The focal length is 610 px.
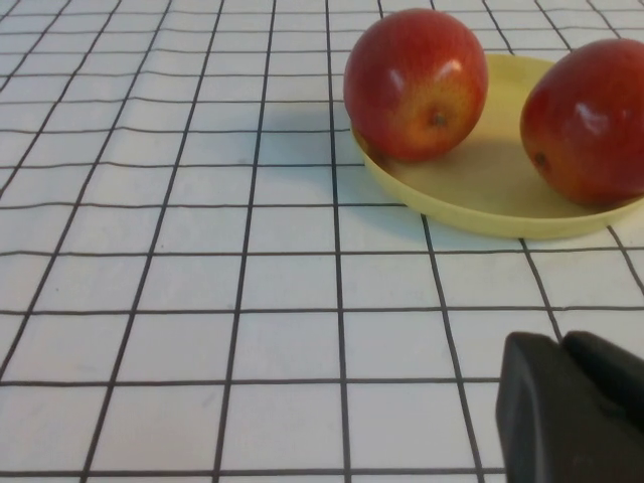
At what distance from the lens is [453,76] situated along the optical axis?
12.44 inches

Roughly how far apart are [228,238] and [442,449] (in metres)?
0.157

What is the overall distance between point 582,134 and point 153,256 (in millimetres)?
222

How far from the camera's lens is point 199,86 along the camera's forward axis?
0.458 m

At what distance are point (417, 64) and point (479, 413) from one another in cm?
17.6

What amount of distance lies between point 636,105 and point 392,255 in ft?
0.429

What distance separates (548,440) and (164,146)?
358 mm

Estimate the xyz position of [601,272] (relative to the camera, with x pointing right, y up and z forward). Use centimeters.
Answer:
(13.9, -1.1, 30.1)

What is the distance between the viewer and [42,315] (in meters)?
0.289

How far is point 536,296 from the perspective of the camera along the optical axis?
0.952ft

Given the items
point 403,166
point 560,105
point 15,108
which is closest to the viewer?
point 560,105

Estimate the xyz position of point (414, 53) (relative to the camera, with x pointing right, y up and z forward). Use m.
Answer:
(0.049, 0.101, 0.315)

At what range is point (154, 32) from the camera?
20.89 inches

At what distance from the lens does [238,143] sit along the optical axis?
39.7 centimetres

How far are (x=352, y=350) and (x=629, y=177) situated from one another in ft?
0.521

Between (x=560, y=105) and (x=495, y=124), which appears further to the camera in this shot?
(x=495, y=124)

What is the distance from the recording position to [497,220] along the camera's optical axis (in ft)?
1.000

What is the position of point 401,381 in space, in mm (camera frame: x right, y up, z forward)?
(35, -55, 256)

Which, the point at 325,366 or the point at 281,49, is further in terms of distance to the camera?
the point at 281,49

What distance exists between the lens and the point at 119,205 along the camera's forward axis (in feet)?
1.151

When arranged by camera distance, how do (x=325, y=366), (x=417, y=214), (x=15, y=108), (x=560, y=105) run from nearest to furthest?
(x=325, y=366) → (x=560, y=105) → (x=417, y=214) → (x=15, y=108)

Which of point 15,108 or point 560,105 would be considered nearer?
point 560,105

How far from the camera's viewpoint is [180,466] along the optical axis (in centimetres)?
23.0
